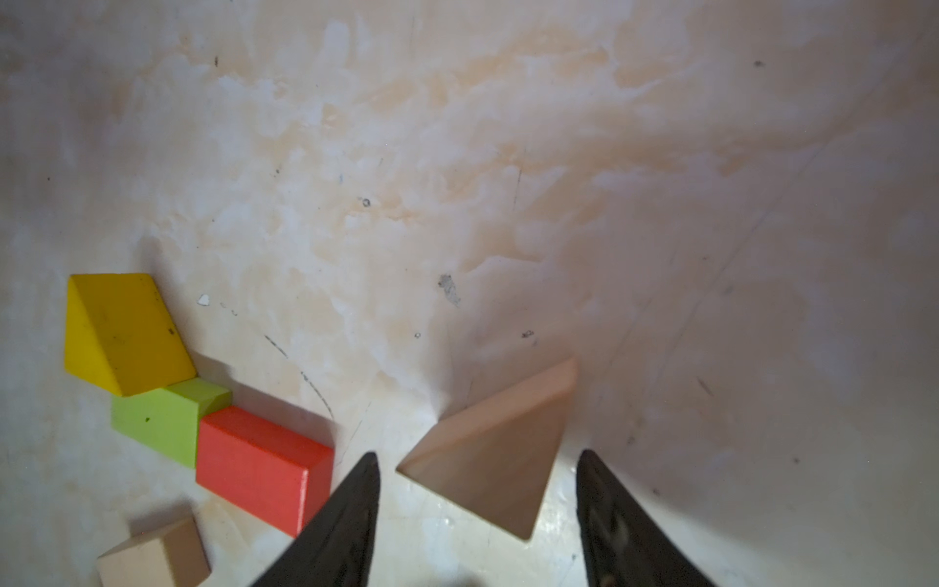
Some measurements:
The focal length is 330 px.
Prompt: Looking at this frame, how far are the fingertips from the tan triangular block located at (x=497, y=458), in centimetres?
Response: 1.7 centimetres

